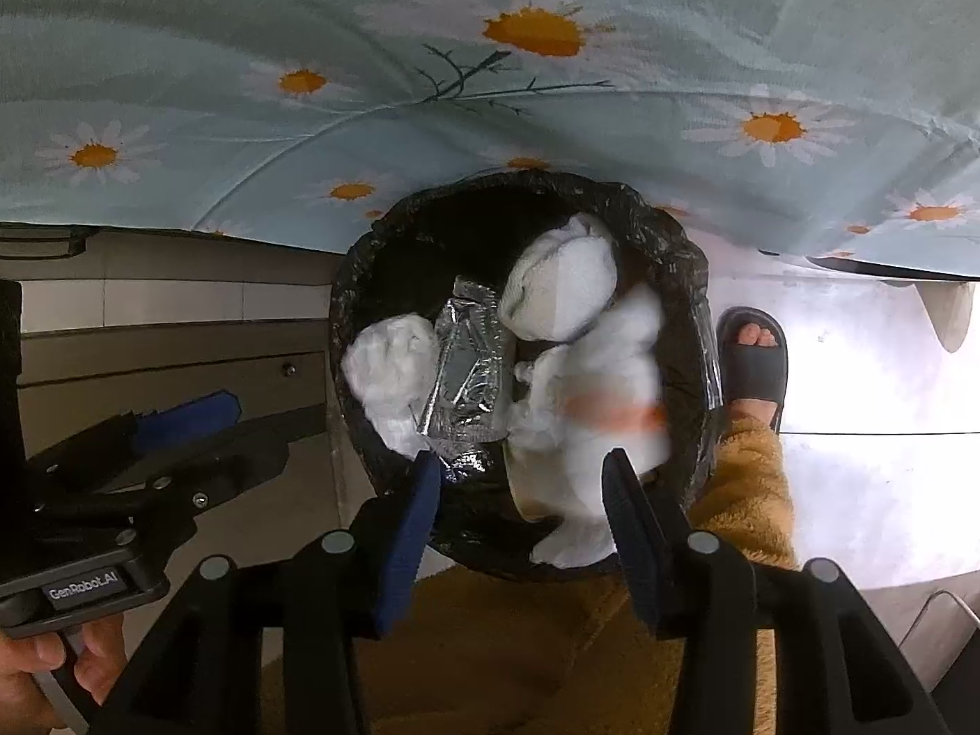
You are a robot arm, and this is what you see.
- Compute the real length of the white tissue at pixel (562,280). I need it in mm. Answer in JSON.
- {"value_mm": 74}
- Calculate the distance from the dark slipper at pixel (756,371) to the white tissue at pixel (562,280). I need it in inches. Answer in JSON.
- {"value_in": 20.6}
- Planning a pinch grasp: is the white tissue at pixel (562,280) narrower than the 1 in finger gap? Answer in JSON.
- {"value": false}
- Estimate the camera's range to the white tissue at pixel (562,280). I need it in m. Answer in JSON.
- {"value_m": 0.220}
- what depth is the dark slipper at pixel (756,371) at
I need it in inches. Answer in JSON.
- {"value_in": 23.6}
